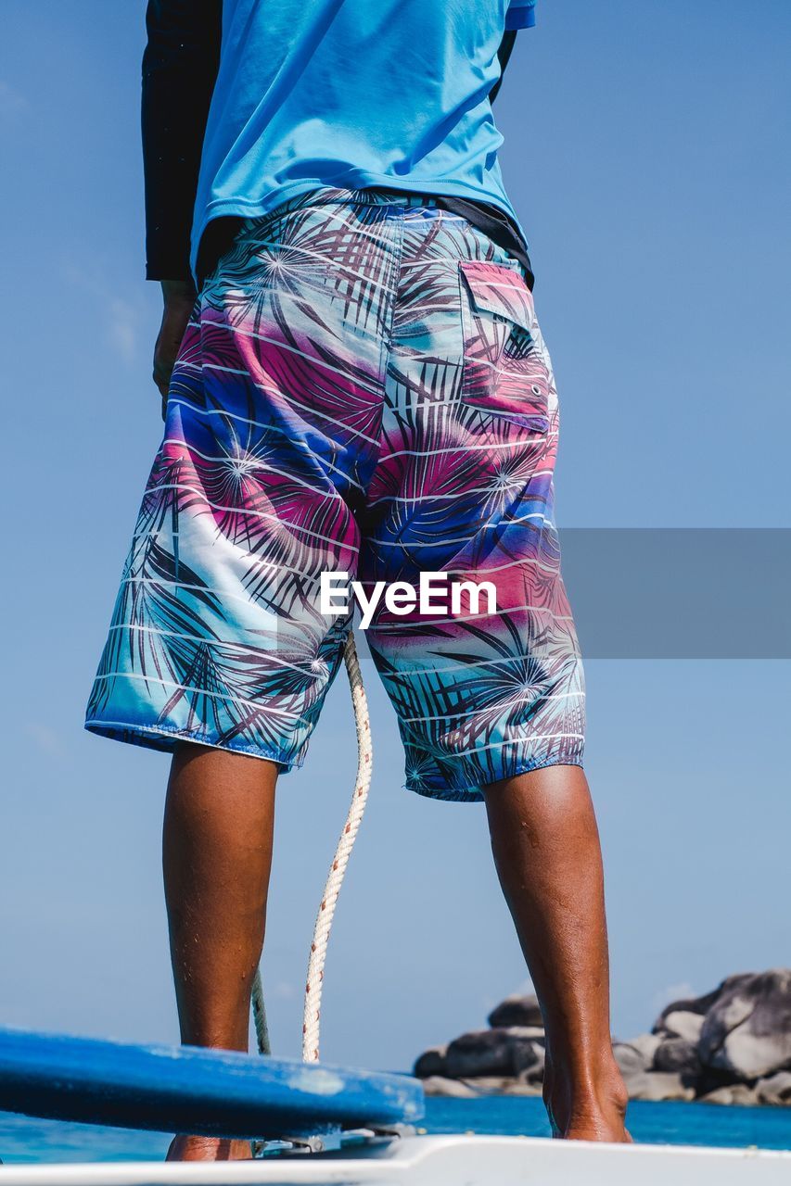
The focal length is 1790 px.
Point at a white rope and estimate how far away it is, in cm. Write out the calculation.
Pixel: (330, 880)
Endpoints: (305, 1062), (351, 631)
Size in the image = √((351 − 305)² + (1062 − 631)²) = 433 px
True size ≈ 45.0 cm
Depth = focal length × true size ÷ size in the image = 1790 × 45.0 ÷ 433 = 186.0 cm
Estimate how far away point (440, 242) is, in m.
1.926
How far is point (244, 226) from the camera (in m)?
1.925
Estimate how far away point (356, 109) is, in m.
1.950
